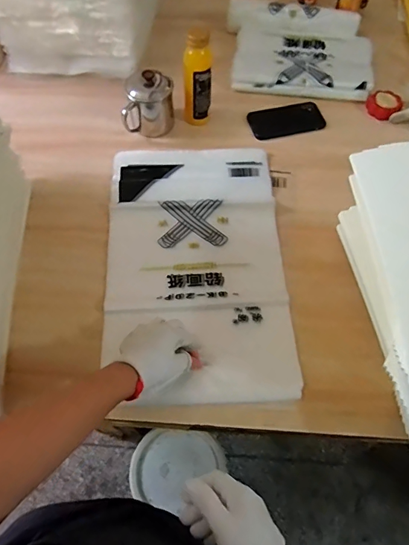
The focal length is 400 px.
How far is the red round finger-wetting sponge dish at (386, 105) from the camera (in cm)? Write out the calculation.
Edge pixels: (365, 105), (403, 105)
Actual span across the line of sight: about 7.9 cm
Span in pixels = 403 - 365 = 38 px
Depth = focal length * actual span / span in pixels = 400 * 7.9 / 38 = 83.2 cm
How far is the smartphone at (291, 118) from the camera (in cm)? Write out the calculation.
Edge pixels: (249, 127), (321, 114)
Actual span across the line of sight: about 15.0 cm
Span in pixels = sqrt((321 - 249)^2 + (127 - 114)^2) = 73 px
Depth = focal length * actual span / span in pixels = 400 * 15.0 / 73 = 82.2 cm
